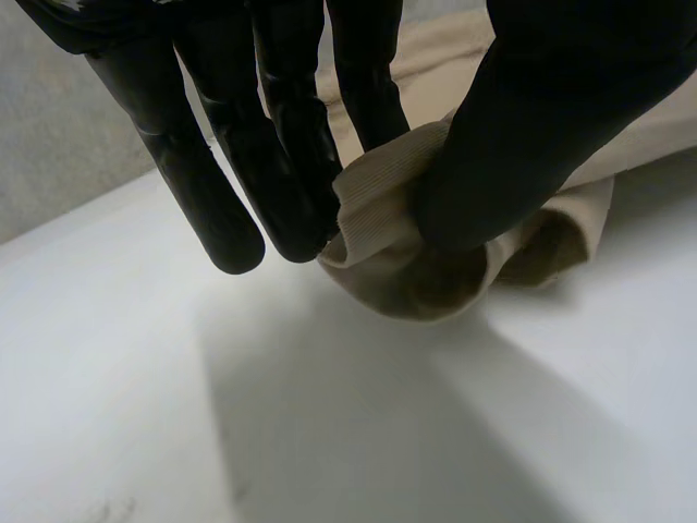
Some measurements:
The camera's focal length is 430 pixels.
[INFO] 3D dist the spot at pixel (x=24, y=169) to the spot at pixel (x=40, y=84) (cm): 11.2
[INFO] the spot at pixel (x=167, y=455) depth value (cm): 14.6
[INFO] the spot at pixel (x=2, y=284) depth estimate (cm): 37.6
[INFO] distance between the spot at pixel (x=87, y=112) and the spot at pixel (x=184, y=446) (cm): 57.2
